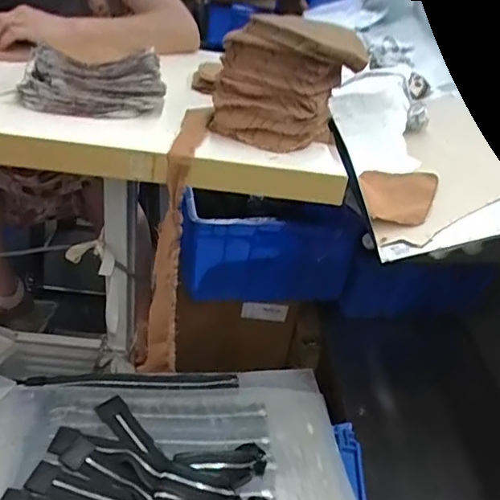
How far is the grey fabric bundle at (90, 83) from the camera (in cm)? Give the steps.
Opposite edges: (16, 85), (166, 91)
Real size: about 18.5 cm
Size in pixels = sqrt((166 - 16)^2 + (91 - 85)^2) = 150 px
Focal length: about 520 px
Depth = focal length * real size / size in pixels = 520 * 18.5 / 150 = 64.1 cm
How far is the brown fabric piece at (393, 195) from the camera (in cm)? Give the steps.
Opposite edges: (359, 183), (438, 183)
Real size: about 11.1 cm
Size in pixels = 438 - 359 = 79 px
Depth = focal length * real size / size in pixels = 520 * 11.1 / 79 = 73.1 cm
